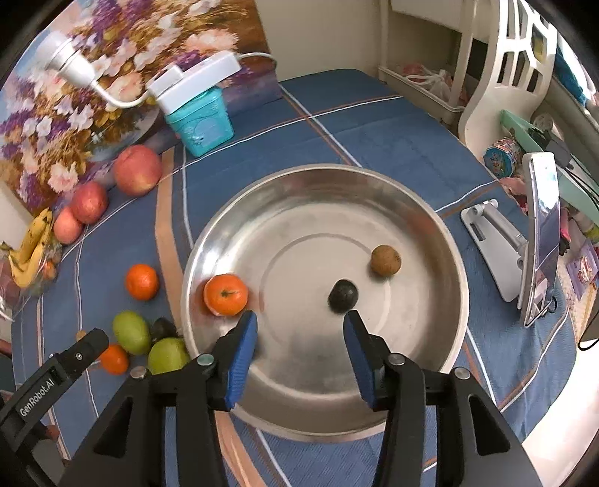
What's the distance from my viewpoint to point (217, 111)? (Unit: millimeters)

approx. 252 mm

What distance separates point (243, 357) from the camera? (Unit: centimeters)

approx. 8.6 cm

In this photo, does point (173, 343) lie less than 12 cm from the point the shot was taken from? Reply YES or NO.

NO

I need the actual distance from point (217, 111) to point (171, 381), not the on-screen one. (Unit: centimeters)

approx. 31.2 cm

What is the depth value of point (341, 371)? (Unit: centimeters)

approx. 16.7 cm

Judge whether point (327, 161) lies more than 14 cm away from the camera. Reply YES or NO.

YES

